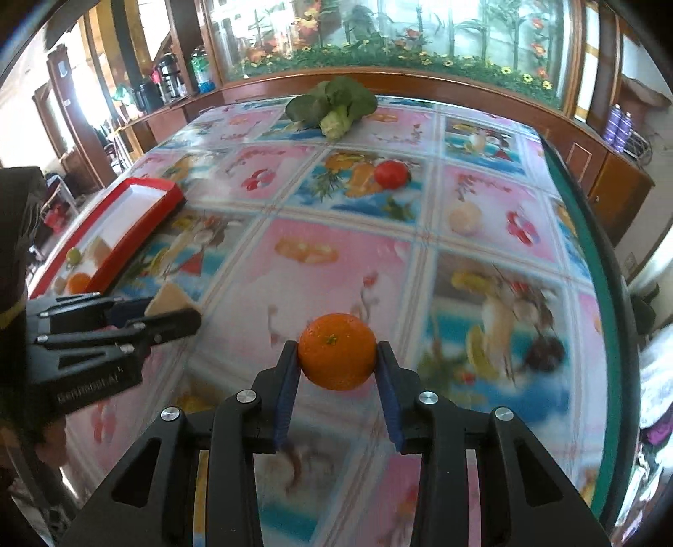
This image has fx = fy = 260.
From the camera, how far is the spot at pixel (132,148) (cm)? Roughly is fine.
144 cm
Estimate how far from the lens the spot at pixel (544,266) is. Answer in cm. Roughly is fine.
17 cm
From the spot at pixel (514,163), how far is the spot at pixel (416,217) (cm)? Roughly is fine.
22 cm
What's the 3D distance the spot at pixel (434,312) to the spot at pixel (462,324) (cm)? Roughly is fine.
2 cm
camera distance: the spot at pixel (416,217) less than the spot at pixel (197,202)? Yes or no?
yes
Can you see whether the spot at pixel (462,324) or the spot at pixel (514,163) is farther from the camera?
the spot at pixel (514,163)
